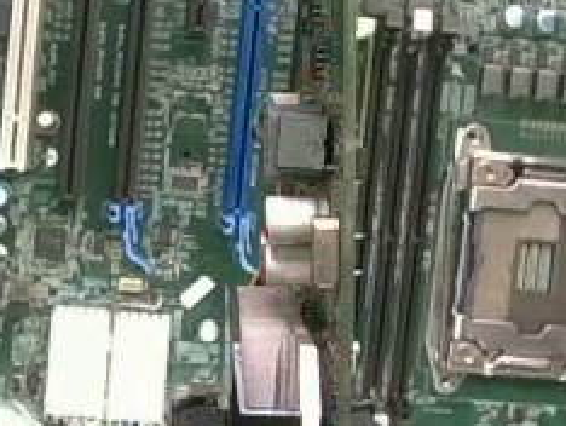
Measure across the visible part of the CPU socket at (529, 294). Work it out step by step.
Physical span ≈ 8.3 cm
Edge pixels: (521, 377), (544, 158)
Span in the image = sqrt((544 - 521)^2 + (377 - 158)^2) = 220 px
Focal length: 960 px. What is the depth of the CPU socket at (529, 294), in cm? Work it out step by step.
Distance = focal length * physical span / span in the image = 960 * 8.3 / 220 = 36.2 cm
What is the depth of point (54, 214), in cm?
35.2
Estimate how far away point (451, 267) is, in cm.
35.7
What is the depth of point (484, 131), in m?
0.357
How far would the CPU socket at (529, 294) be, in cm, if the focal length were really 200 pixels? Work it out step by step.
Distance = focal length * physical span / span in the image = 200 * 8.3 / 220 = 7.5 cm
